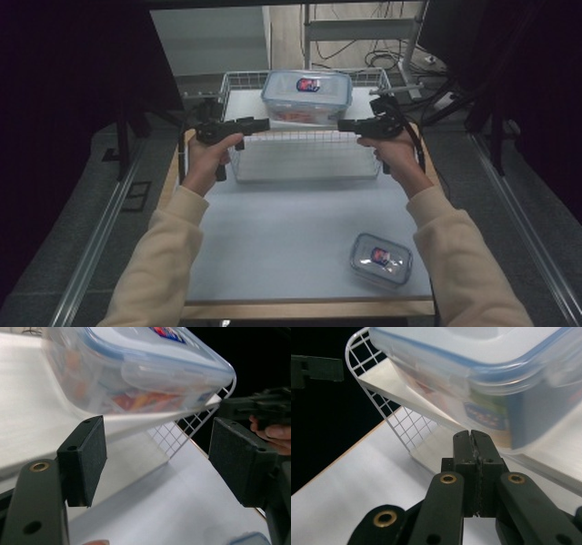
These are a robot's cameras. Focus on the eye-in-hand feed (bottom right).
<question>What's the distance to the container at x=497, y=372 from the camera position in cm? Reply in plain English.</question>
<answer>That's 9.9 cm.</answer>
<question>What's the distance to pixel x=400, y=348 from the camera position in cm? Reply in plain English.</question>
<answer>That's 16.8 cm.</answer>
<question>What's the distance to pixel x=398, y=339 from the camera position in cm? Reply in plain English.</question>
<answer>That's 16.8 cm.</answer>
